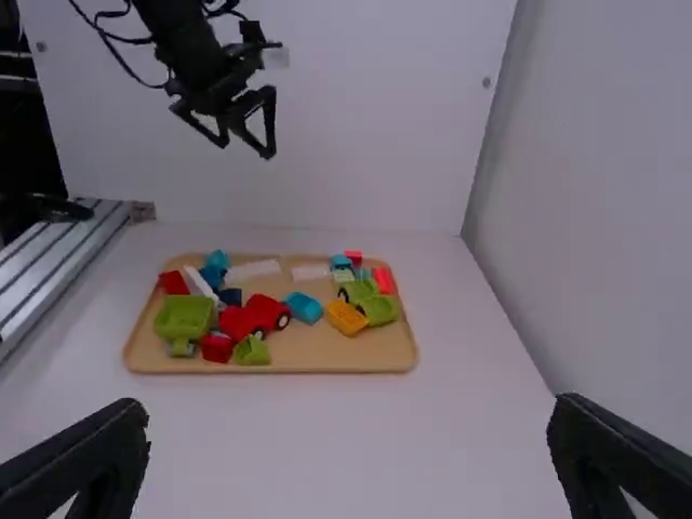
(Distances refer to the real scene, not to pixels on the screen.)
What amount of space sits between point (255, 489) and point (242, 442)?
5.5 centimetres

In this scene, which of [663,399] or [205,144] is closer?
[663,399]

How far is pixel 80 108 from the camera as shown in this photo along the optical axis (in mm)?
729

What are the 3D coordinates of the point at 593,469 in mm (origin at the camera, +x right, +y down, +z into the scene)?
(47, 39, 80)

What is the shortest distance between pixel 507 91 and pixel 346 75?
0.972ft

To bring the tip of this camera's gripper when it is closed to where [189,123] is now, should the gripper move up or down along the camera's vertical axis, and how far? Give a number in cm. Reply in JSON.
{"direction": "up", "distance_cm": 20.6}

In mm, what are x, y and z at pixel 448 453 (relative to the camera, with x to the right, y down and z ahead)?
(110, 206, 459)

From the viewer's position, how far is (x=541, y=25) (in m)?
0.661

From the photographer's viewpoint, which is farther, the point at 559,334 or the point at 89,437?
the point at 559,334

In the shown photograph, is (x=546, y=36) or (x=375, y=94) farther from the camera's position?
(x=375, y=94)

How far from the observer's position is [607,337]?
488mm

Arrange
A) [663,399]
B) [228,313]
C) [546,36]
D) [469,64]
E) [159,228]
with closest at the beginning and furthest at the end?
[663,399], [228,313], [546,36], [469,64], [159,228]

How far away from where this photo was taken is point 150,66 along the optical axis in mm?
700

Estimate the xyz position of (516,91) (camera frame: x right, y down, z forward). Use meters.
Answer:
(0.295, -0.302, 0.735)

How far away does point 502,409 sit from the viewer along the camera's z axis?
51.8 cm

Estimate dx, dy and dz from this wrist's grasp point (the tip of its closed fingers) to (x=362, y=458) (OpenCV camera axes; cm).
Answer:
(1.5, 17.0, 35.0)

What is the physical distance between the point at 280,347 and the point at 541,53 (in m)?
0.597

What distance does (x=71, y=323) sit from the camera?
1.878 feet

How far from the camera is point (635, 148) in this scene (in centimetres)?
45.9

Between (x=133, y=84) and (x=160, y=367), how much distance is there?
49.2 cm

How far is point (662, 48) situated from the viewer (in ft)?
1.412

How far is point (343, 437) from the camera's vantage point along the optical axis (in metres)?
0.464

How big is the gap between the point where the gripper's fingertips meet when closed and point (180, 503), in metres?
0.381

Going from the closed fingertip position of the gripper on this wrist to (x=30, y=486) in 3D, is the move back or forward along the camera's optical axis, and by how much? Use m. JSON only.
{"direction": "back", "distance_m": 0.033}

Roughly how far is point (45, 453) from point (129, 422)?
0.068 ft

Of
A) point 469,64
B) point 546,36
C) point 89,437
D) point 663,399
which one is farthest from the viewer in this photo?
point 469,64

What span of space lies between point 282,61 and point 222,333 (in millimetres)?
346
